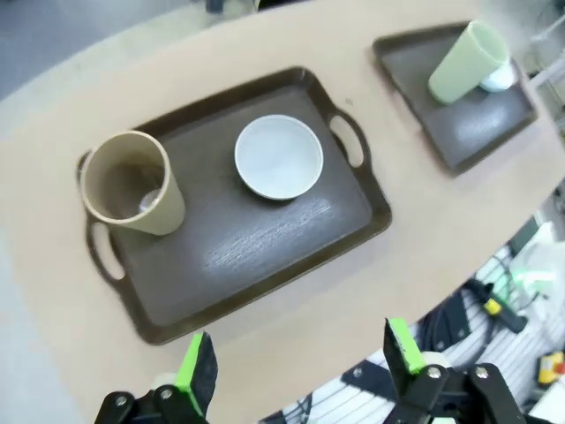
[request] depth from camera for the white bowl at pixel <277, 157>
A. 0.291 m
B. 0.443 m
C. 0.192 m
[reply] B
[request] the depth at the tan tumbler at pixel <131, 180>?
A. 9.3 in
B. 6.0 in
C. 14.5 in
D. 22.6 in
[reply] C
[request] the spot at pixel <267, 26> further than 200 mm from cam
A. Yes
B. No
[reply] A
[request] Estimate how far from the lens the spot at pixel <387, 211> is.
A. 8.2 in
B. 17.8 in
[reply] B
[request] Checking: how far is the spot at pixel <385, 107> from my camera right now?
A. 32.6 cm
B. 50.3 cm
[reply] B
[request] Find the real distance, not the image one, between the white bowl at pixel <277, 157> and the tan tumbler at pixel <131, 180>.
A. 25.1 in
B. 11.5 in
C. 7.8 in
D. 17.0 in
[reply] C
